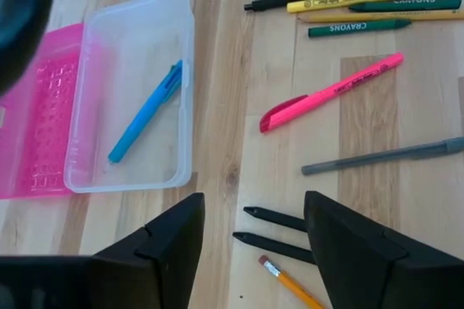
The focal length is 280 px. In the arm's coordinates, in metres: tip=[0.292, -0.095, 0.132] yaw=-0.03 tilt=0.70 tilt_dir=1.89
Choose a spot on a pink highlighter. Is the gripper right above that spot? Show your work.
Pink highlighter: at (332, 89)
Going straight down, the gripper lands at: (289, 226)
Offset right in the picture ≈ 0.046 m
Offset up in the picture ≈ 0.117 m
Picture right, in the arm's axes = (cos(yaw), sin(yaw)) = (cos(-0.03), sin(-0.03)) = (1.000, -0.030)
Picture up, in the arm's axes = (-sin(yaw), cos(yaw)) = (0.030, 1.000)
Move = offset right × picture right + offset up × picture up = 0.046 × (1.000, -0.030) + 0.117 × (0.030, 1.000) = (0.050, 0.116) m
Target = tip + move = (0.292, -0.095) + (0.050, 0.116) = (0.342, 0.021) m
Length of the move = √(0.050² + 0.116²) = 0.126 m
Lined up (within 0.02 m)? 0.126 ≥ 0.02, so no
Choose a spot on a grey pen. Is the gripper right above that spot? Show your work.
Grey pen: at (400, 154)
Going straight down, the gripper lands at: (289, 226)
Offset right in the picture ≈ 0.093 m
Offset up in the picture ≈ 0.054 m
Picture right, in the arm's axes = (cos(yaw), sin(yaw)) = (cos(-0.03), sin(-0.03)) = (1.000, -0.030)
Picture up, in the arm's axes = (-sin(yaw), cos(yaw)) = (0.030, 1.000)
Move = offset right × picture right + offset up × picture up = 0.093 × (1.000, -0.030) + 0.054 × (0.030, 1.000) = (0.095, 0.051) m
Target = tip + move = (0.292, -0.095) + (0.095, 0.051) = (0.387, -0.044) m
Length of the move = √(0.095² + 0.051²) = 0.108 m
Lined up (within 0.02 m)? 0.108 ≥ 0.02, so no
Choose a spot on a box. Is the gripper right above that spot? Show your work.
Box: at (138, 51)
Going straight down, the gripper lands at: (289, 226)
Offset right in the picture ≈ -0.166 m
Offset up in the picture ≈ 0.212 m
Picture right, in the arm's axes = (cos(yaw), sin(yaw)) = (cos(-0.03), sin(-0.03)) = (1.000, -0.030)
Picture up, in the arm's axes = (-sin(yaw), cos(yaw)) = (0.030, 1.000)
Move = offset right × picture right + offset up × picture up = -0.166 × (1.000, -0.030) + 0.212 × (0.030, 1.000) = (-0.160, 0.217) m
Target = tip + move = (0.292, -0.095) + (-0.160, 0.217) = (0.132, 0.122) m
Length of the move = √((-0.160)² + 0.217²) = 0.270 m
Lined up (within 0.02 m)? 0.270 ≥ 0.02, so no
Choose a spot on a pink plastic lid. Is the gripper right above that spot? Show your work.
Pink plastic lid: at (31, 116)
Going straight down, the gripper lands at: (289, 226)
Offset right in the picture ≈ -0.331 m
Offset up in the picture ≈ 0.151 m
Picture right, in the arm's axes = (cos(yaw), sin(yaw)) = (cos(-0.03), sin(-0.03)) = (1.000, -0.030)
Picture up, in the arm's axes = (-sin(yaw), cos(yaw)) = (0.030, 1.000)
Move = offset right × picture right + offset up × picture up = -0.331 × (1.000, -0.030) + 0.151 × (0.030, 1.000) = (-0.326, 0.161) m
Target = tip + move = (0.292, -0.095) + (-0.326, 0.161) = (-0.034, 0.066) m
Length of the move = √((-0.326)² + 0.161²) = 0.364 m
Lined up (within 0.02 m)? 0.364 ≥ 0.02, so no
